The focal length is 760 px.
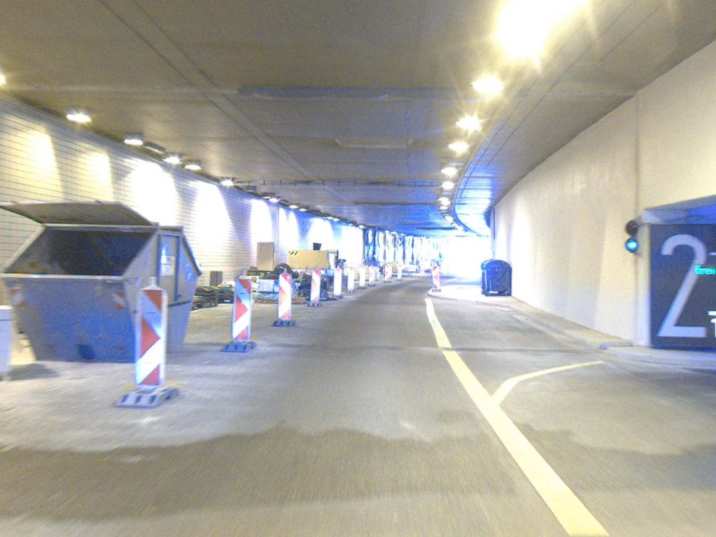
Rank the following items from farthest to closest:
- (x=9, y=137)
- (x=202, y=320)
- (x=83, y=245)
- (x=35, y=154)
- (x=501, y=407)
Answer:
(x=202, y=320) > (x=35, y=154) > (x=9, y=137) > (x=83, y=245) > (x=501, y=407)

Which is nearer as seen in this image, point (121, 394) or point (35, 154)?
point (121, 394)

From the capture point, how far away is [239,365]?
1106cm

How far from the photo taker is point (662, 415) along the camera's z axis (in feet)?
25.9

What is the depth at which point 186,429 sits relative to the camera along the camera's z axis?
272 inches

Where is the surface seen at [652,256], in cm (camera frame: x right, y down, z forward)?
(512, -21, 1303)

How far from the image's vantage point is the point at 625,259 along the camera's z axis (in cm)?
1437

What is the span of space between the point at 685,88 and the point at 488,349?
5.27 metres

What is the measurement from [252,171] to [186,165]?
3.15 metres

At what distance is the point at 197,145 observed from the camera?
2083cm

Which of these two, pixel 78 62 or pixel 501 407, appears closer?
pixel 501 407

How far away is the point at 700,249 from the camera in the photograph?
1267cm

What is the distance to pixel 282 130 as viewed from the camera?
59.3 feet

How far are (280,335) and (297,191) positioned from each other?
1947 centimetres

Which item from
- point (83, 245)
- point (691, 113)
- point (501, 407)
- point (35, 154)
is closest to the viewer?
point (501, 407)

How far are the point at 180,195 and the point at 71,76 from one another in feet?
40.5

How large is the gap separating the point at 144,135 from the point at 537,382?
12.8m

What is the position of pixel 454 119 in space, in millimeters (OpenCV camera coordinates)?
(2051, -3029, 16016)

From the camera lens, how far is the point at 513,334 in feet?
54.0

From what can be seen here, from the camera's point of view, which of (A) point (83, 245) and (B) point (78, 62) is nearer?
(B) point (78, 62)

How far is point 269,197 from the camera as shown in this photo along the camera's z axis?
3619 centimetres

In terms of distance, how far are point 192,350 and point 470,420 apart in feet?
21.6

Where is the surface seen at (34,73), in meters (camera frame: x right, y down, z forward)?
(-5.46, -3.15, 12.90)
